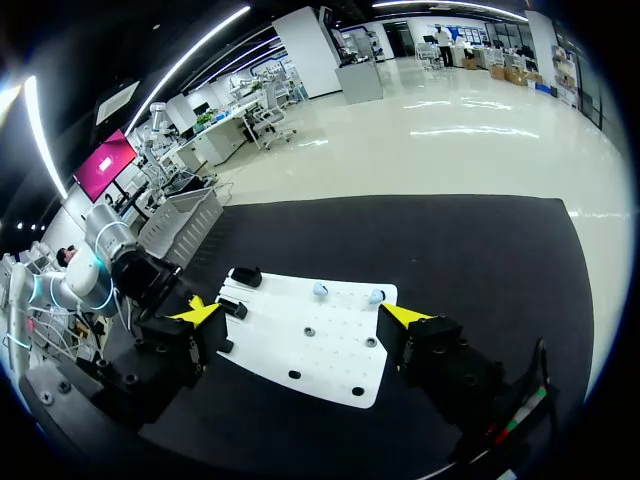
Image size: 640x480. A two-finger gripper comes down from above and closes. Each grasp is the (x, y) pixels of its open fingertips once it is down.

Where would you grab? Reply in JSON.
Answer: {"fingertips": [[244, 298], [257, 264]]}

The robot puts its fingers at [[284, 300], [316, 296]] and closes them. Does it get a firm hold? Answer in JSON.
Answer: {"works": false, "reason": "finger_hits_object"}

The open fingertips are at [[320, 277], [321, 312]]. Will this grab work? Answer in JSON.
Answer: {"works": true}

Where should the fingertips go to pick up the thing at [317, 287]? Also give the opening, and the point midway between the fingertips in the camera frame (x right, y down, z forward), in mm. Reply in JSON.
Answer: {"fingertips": [[323, 305], [324, 282]], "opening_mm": 34, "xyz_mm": [21, 82, 281]}

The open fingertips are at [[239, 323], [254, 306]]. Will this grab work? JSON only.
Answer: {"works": true}

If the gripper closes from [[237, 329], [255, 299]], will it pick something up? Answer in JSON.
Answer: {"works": true}

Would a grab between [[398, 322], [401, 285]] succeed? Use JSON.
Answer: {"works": false, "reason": "misses"}

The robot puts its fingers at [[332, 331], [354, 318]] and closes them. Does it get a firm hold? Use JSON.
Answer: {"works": false, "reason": "misses"}

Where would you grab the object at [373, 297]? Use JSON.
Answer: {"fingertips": [[375, 320], [382, 284]]}

